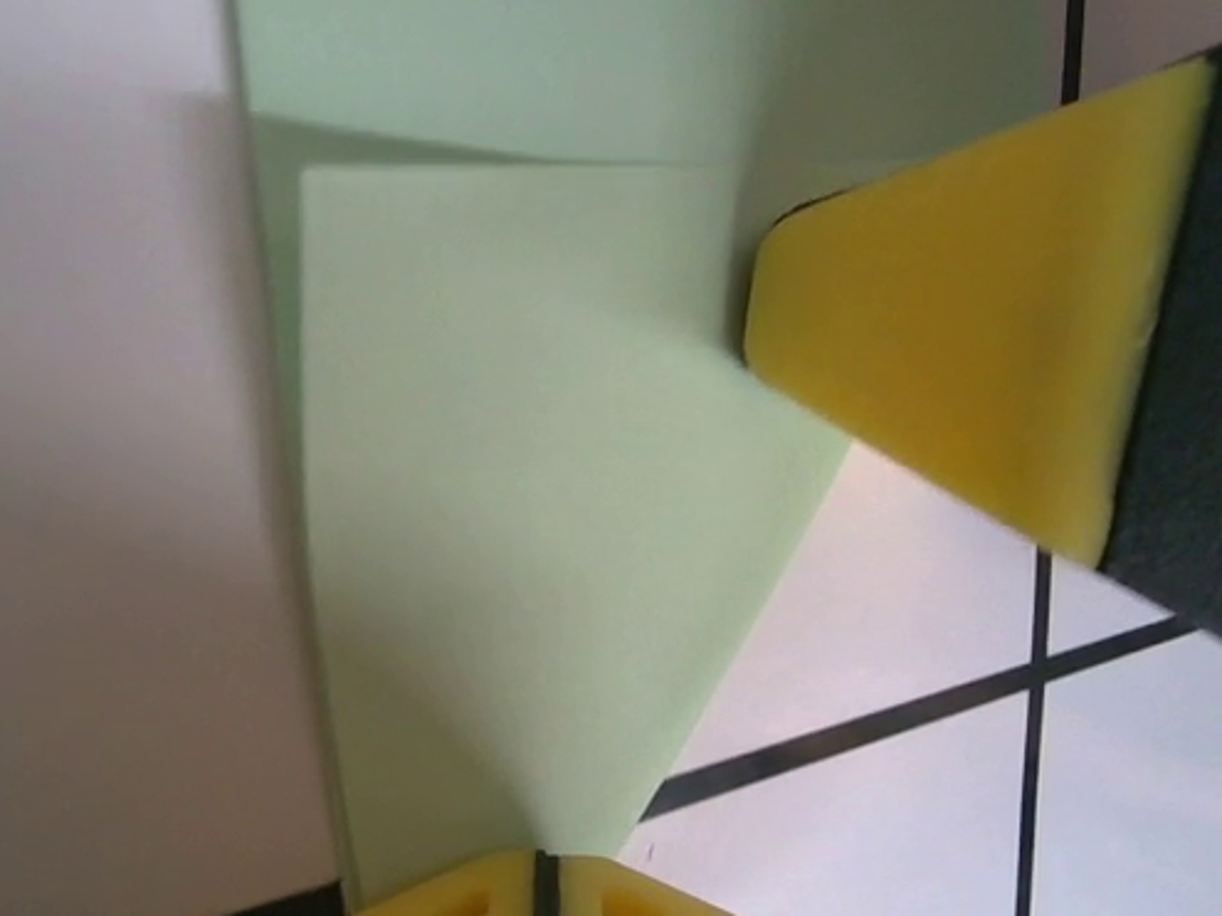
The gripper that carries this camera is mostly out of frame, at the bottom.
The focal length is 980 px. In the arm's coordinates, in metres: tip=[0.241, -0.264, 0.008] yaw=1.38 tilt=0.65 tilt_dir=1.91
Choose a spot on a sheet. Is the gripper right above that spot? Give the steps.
Sheet: at (512, 448)
Going straight down, the gripper lands at: (528, 893)
Gap right in the picture ≈ -0.002 m
Gap up in the picture ≈ 0.043 m
Picture right, in the arm's axes = (cos(yaw), sin(yaw)) = (cos(1.38), sin(1.38)) = (0.190, 0.982)
Picture up, in the arm's axes = (-sin(yaw), cos(yaw)) = (-0.982, 0.190)
Move = gap right × picture right + gap up × picture up = -0.002 × (0.190, 0.982) + 0.043 × (-0.982, 0.190) = (-0.043, 0.006) m
Goal = tip + move = (0.241, -0.264) + (-0.043, 0.006) = (0.198, -0.258) m
Distance to move = √((-0.043)² + 0.006²) = 0.043 m
Lined up (within 0.02 m)? 0.043 ≥ 0.02, so no
